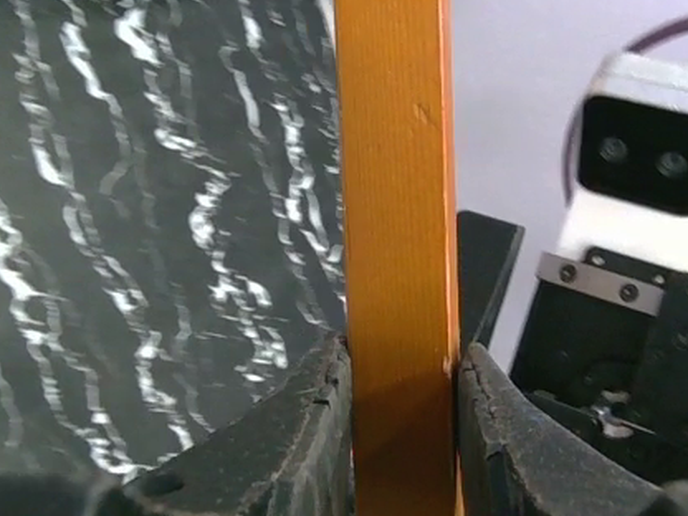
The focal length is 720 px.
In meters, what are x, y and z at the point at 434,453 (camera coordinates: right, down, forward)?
(0.018, 0.038, 0.138)

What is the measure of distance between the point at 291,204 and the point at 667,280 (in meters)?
0.473

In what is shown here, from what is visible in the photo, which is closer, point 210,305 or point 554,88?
point 210,305

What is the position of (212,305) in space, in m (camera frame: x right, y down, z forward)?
(-0.101, 0.037, 0.572)

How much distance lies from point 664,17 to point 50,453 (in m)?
0.586

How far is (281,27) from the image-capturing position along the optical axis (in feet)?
2.227

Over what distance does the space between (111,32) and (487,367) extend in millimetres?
493

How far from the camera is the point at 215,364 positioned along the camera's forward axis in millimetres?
565

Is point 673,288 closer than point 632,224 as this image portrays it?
Yes

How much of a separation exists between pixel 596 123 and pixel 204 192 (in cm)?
41.3

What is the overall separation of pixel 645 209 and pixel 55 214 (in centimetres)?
38.5

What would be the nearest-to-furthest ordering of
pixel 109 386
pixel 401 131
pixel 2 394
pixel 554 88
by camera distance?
pixel 401 131 < pixel 2 394 < pixel 109 386 < pixel 554 88

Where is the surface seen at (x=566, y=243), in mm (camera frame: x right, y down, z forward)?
(75, -5, 234)

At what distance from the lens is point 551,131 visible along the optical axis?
2.281ft

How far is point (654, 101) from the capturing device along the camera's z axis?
199mm

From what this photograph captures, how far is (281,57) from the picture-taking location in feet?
2.208

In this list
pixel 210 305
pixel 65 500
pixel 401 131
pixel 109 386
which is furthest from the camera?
pixel 210 305

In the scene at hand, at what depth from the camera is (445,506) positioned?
13.9 cm

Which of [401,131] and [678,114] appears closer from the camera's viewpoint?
[401,131]

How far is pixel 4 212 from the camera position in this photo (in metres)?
0.459

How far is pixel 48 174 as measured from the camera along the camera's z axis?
1.590ft

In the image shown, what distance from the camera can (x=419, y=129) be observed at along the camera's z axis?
0.130 m

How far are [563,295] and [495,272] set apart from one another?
3.0 cm
